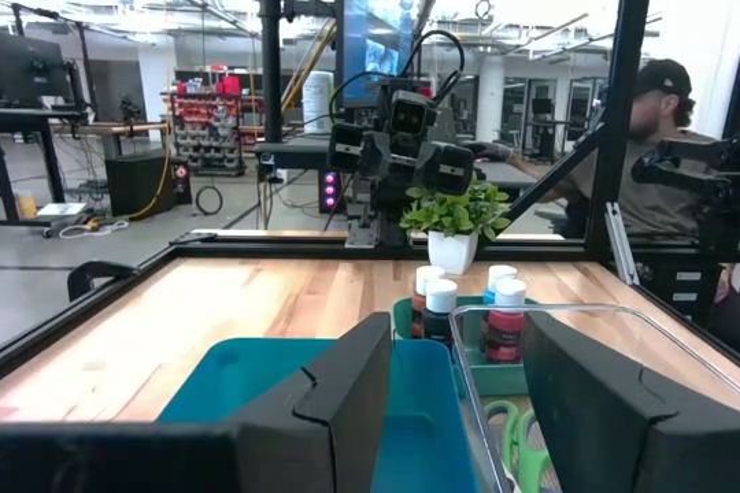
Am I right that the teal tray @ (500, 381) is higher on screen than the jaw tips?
No.
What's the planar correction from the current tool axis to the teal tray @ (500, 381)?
Move the gripper 2.4in right and 7.3in down.
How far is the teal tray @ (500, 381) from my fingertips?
It's 11.9in.
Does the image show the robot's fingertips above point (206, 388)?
Yes.
